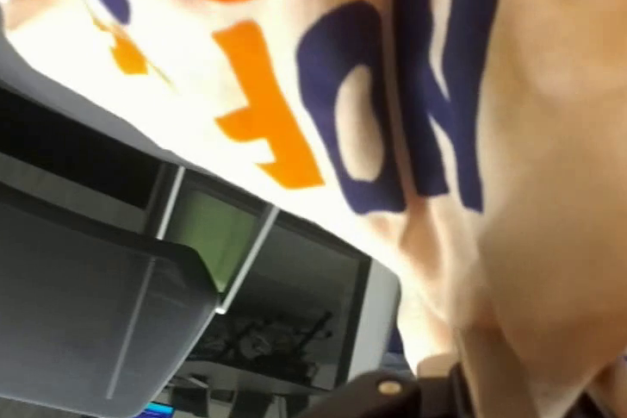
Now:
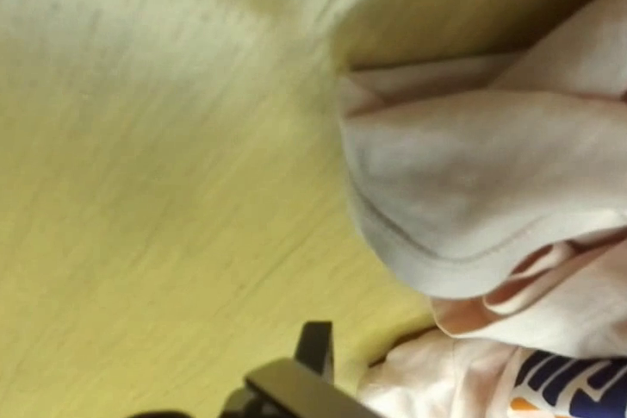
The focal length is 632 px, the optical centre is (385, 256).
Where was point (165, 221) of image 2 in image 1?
out of view
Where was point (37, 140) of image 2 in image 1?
out of view
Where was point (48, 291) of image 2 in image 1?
out of view
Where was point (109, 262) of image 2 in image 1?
out of view
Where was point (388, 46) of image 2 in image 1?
out of view
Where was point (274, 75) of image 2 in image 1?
out of view
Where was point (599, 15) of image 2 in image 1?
out of view
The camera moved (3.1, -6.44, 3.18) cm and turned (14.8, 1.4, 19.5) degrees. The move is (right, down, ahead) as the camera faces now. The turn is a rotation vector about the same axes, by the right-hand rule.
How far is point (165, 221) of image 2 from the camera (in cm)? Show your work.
In image 1: out of view, so can't triangulate
Estimated depth ≈ 18.0 cm
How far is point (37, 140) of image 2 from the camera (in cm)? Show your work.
In image 1: out of view, so can't triangulate
Estimated depth ≈ 14.8 cm
